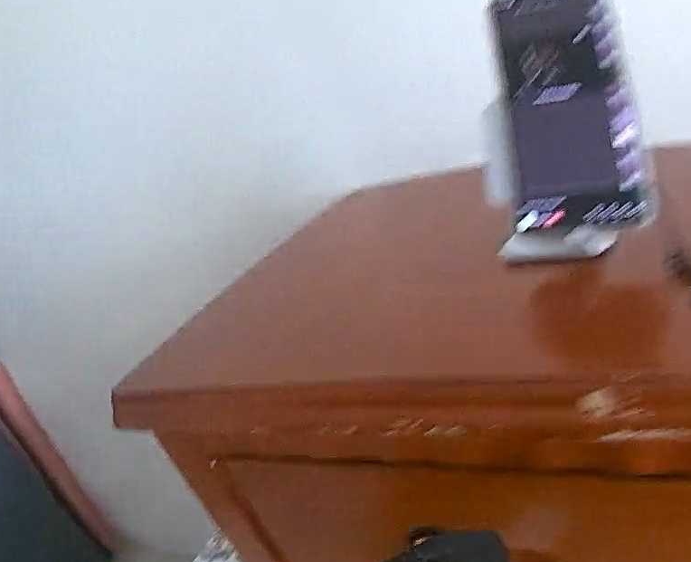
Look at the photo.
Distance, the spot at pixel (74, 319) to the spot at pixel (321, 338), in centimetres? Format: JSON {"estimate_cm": 96.7}
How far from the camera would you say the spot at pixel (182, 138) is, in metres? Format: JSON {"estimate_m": 0.758}
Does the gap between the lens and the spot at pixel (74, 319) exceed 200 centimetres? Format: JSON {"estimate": false}
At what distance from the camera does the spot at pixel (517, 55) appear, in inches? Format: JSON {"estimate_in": 12.1}
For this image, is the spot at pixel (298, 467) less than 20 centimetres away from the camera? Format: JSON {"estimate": false}
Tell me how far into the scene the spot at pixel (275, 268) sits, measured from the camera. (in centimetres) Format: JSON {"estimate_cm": 49.0}
